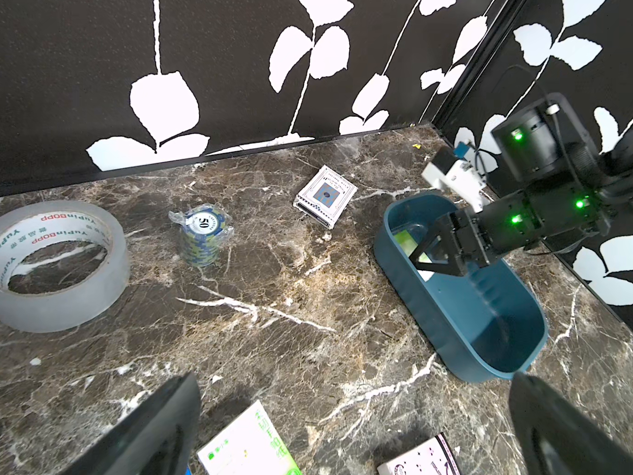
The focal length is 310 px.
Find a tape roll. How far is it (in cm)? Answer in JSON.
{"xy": [49, 223], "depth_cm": 28.4}
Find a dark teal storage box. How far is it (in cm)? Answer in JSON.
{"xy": [480, 319], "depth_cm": 46.3}
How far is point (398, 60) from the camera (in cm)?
59.3
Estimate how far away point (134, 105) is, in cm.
36.3
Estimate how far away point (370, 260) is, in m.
0.448
